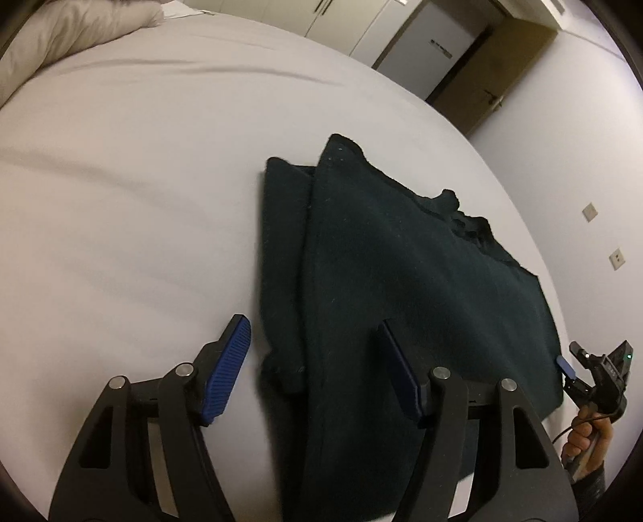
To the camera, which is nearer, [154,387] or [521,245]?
[154,387]

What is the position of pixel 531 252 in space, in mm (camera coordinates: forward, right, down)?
(465, 553, -22)

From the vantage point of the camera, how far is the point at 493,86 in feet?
4.69

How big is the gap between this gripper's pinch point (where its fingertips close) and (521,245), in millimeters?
547

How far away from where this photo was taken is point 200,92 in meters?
0.18

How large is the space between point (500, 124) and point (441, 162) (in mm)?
2069

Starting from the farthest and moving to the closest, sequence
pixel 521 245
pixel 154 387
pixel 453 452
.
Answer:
pixel 521 245 > pixel 154 387 > pixel 453 452

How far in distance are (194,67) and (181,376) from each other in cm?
30.5

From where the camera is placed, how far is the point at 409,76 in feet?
7.33

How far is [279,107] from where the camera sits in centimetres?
21.8

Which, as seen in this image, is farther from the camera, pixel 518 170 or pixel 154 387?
pixel 518 170

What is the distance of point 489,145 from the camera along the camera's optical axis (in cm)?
158.9

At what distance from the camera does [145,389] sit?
0.06m

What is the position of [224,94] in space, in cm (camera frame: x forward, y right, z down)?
(19.1, -9.1, -16.3)

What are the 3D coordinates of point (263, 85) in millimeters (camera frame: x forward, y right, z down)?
(233, -63, -206)

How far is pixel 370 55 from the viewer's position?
1.74m

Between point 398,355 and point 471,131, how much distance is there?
96.75 inches

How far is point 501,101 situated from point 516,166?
75.7 cm

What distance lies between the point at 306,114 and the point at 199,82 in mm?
123

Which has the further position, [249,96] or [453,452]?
[249,96]

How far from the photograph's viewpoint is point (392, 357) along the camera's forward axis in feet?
0.30

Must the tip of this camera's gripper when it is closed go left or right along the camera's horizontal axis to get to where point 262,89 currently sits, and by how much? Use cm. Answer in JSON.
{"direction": "left", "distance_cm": 6.2}

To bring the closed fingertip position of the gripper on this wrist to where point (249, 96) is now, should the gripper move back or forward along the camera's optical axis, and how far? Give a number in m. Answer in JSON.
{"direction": "forward", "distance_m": 0.077}

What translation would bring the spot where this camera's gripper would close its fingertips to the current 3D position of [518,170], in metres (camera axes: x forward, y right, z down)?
(1.190, 1.520, -0.720)

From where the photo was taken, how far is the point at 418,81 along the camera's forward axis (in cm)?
228.2

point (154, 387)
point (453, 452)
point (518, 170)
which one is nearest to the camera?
point (453, 452)
